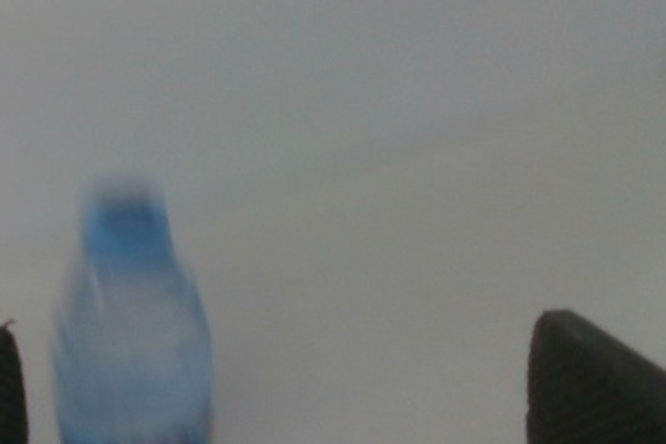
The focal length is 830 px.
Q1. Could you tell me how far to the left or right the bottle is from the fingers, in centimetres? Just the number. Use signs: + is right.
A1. -4.3

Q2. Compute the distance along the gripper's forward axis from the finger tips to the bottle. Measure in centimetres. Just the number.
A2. 16.6

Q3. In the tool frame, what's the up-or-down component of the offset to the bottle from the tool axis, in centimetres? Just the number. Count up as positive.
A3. -12.2

